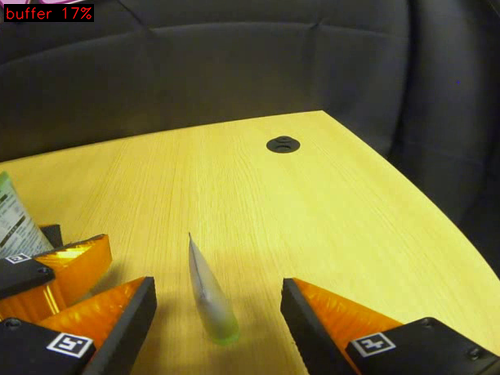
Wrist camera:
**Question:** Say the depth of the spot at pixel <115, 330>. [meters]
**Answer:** The camera sees the spot at pixel <115, 330> at a depth of 0.082 metres.

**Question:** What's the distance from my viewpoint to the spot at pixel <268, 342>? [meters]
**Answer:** The camera sees the spot at pixel <268, 342> at a depth of 0.168 metres.

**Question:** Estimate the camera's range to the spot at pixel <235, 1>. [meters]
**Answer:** The range from the camera to the spot at pixel <235, 1> is 0.334 metres.

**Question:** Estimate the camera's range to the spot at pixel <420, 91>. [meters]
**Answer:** The z-distance from the camera to the spot at pixel <420, 91> is 0.504 metres.

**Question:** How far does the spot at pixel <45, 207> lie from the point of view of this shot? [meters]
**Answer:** The estimated depth of the spot at pixel <45, 207> from the camera is 0.315 metres.

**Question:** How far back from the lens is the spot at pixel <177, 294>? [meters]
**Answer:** The distance between the lens and the spot at pixel <177, 294> is 0.208 metres.

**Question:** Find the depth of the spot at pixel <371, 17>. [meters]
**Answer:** In this image, the depth of the spot at pixel <371, 17> is roughly 0.403 metres.

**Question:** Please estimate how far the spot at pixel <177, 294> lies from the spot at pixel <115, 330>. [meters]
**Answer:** The 3D distance between the spot at pixel <177, 294> and the spot at pixel <115, 330> comes to 0.133 metres.

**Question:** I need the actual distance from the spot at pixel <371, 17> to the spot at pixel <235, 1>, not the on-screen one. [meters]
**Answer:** A straight line from the spot at pixel <371, 17> to the spot at pixel <235, 1> would be 0.299 metres long.

